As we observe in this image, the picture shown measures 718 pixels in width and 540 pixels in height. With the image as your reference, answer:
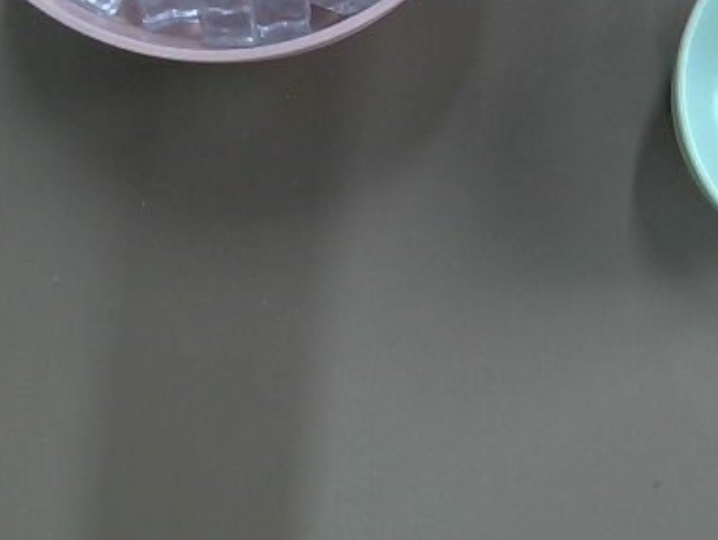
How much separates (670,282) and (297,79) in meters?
0.179

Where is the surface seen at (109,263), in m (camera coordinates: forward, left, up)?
(0.373, 0.106, 0.003)

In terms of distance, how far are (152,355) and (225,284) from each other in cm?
4.3

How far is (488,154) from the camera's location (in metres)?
0.362

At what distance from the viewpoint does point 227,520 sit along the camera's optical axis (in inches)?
14.77

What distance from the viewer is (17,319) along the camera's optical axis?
37.6cm

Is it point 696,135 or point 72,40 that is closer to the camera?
point 696,135

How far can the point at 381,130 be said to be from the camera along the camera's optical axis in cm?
36.4

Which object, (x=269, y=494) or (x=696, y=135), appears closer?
(x=696, y=135)

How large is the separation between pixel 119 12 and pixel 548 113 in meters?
0.176

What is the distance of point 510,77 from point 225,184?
129 millimetres

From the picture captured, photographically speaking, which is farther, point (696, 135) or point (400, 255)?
point (400, 255)

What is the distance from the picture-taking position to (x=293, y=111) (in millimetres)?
366

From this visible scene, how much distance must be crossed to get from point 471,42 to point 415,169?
5.9 cm

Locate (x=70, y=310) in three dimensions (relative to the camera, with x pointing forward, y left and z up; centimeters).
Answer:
(37.5, 12.3, -1.7)

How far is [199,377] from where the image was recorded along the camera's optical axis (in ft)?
1.225

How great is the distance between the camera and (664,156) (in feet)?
1.176

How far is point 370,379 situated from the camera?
369 mm

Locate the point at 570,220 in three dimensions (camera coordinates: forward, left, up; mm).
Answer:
(362, -89, 21)

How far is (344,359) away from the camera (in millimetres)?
370

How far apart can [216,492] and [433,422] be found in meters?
0.097
